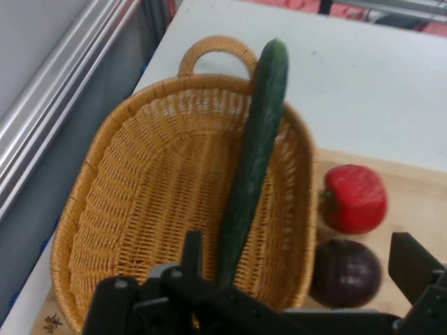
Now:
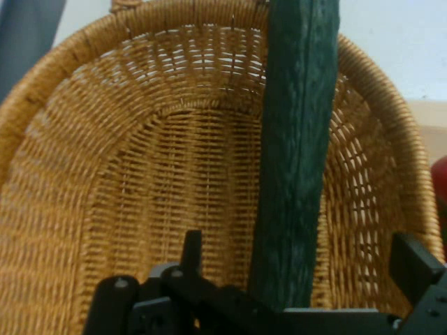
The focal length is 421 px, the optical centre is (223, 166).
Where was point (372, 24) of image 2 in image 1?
[322, 96]
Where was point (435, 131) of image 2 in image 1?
[346, 154]
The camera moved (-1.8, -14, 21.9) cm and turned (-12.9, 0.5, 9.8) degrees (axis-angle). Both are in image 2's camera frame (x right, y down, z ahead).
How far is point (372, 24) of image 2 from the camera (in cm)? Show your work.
Match in image 1: (322, 96)
Lens distortion: small
With the camera's turn undone = (322, 96) rotated by (12.9, -0.5, -9.8) degrees = (302, -24)
Disparity in x = 302 − 372 = -70 px
Pixels from centre = 302 − 223 = 79 px
Depth = (focal length × move right − pixels from centre × move ahead) / disparity = (421 × (-1.8) − 79 × 21.9) / (-70) = (-757.8 − 1730.1) / (-70) = -2487.9 / (-70) = 35.5 cm
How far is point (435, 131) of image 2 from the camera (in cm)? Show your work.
Match in image 1: (346, 154)
Lens distortion: small
With the camera's turn undone = (346, 154) rotated by (12.9, -0.5, -9.8) degrees = (334, 36)
Disparity in x = 334 − 435 = -101 px
Pixels from centre = 334 − 223 = 111 px
Depth = (focal length × move right − pixels from centre × move ahead) / disparity = (421 × (-1.8) − 111 × 21.9) / (-101) = (-757.8 − 2430.9) / (-101) = -3188.7 / (-101) = 31.6 cm
